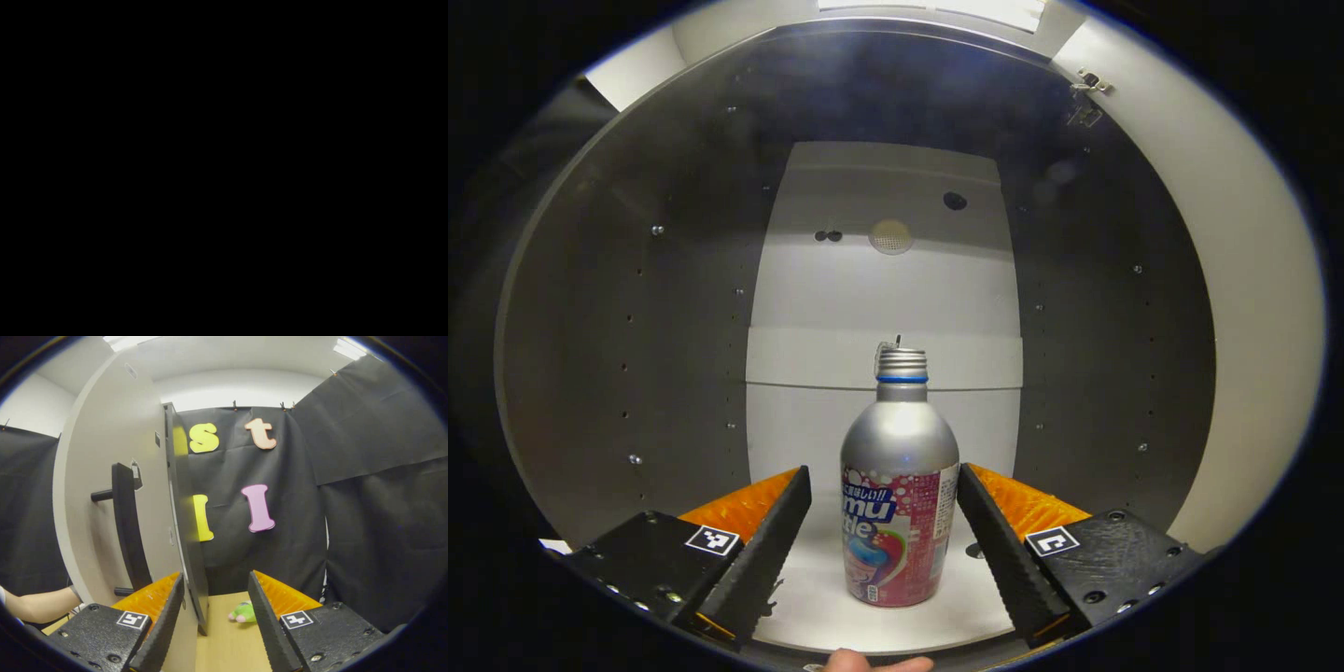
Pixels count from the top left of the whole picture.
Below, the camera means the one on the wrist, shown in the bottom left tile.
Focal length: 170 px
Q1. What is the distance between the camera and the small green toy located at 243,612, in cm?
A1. 49 centimetres.

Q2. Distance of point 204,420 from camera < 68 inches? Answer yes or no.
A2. Yes.

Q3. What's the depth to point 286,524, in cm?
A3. 90 centimetres.

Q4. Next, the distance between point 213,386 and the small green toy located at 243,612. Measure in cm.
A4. 166 centimetres.

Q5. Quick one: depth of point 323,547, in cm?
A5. 87 centimetres.

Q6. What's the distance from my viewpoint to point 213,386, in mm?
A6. 1051 millimetres.

